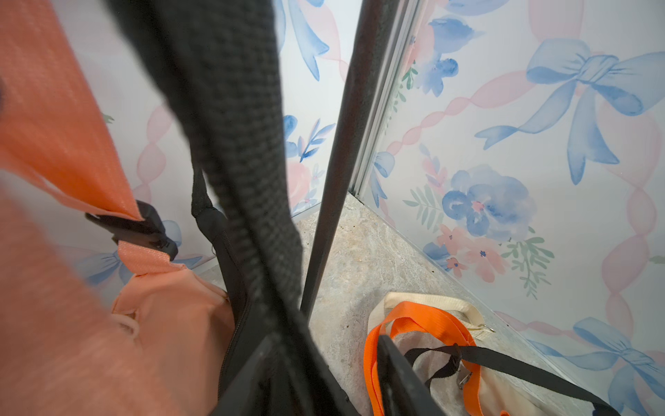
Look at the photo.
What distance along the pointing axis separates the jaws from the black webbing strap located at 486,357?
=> roughly 142 mm
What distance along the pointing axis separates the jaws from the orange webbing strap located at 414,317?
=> roughly 186 mm
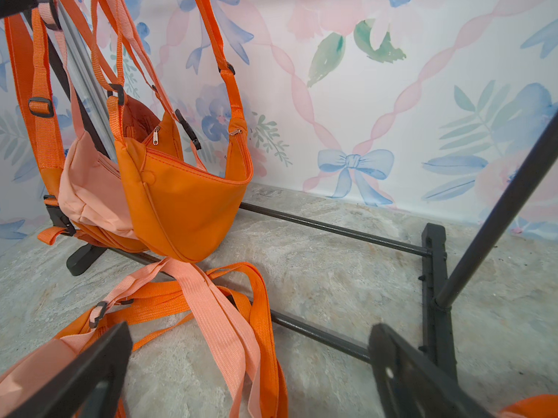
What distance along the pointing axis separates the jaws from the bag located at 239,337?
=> roughly 144 mm
